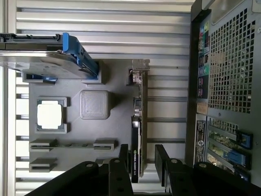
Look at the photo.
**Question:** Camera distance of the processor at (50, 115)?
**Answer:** 279 millimeters

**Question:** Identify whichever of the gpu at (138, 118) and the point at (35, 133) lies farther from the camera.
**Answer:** the point at (35, 133)

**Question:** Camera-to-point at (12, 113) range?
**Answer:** 298 millimeters

